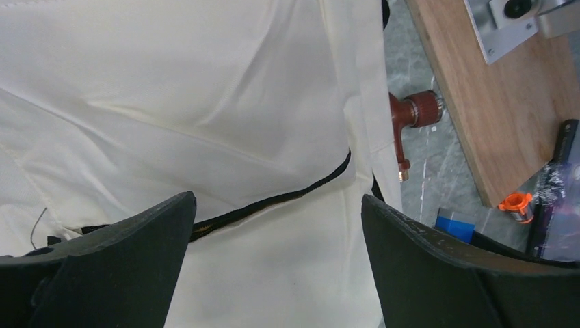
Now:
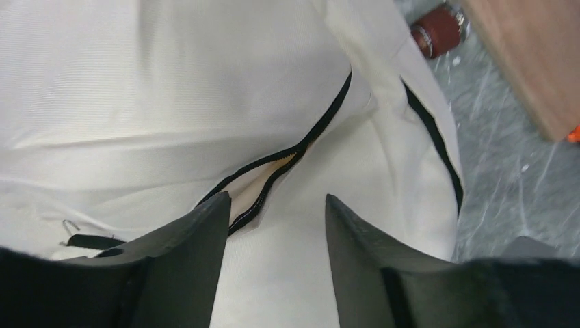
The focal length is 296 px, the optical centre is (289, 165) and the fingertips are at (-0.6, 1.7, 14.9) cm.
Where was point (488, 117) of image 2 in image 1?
[450, 177]
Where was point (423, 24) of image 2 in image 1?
[414, 99]
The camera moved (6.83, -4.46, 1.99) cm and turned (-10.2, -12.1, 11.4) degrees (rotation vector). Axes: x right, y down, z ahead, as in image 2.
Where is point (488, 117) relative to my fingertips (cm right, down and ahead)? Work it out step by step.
Same point in image 1: (450, 177)
Lens distortion: small
Without the rotation = (450, 177) rotated by (10.2, 12.1, -11.4) degrees = (541, 77)
Disparity in x = 541 - 488 = 53 px
Pixels from centre = 541 - 289 = 252 px
Depth = (focal length * move right - pixels from centre * move ahead) / disparity = (296 * 6.83 - 252 * 1.99) / 53 = (2021.68 - 501.48) / 53 = 1520.2 / 53 = 28.7 cm
Right of the camera ≈ 19.6 cm
Down from the camera ≈ -4.8 cm
From the fingertips = (right, down, depth) - fingertips = (19.6, -4.8, 28.7) - (-0.6, 1.7, 14.9) = (20.2, -6.5, 13.8) cm
Between the fingers? no
